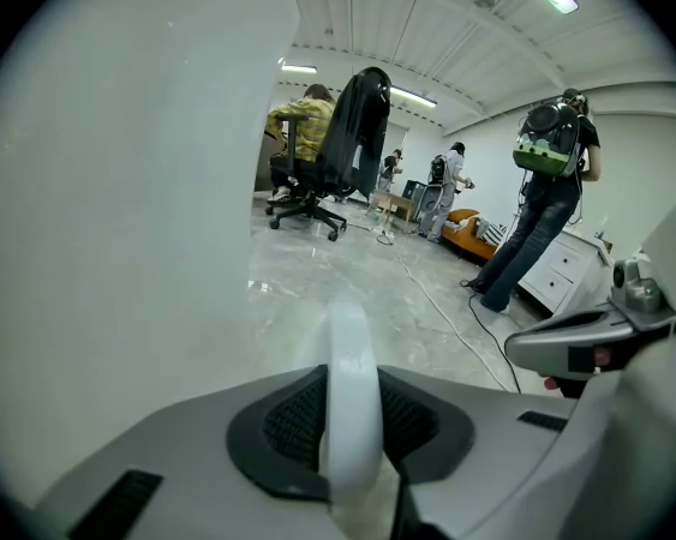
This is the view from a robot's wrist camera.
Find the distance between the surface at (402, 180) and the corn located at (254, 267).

not in this picture

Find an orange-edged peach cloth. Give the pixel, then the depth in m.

not in view

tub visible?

no

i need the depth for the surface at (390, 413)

roughly 0.072m

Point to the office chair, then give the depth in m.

(346, 153), 0.908m

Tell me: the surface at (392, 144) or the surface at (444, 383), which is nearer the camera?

the surface at (444, 383)

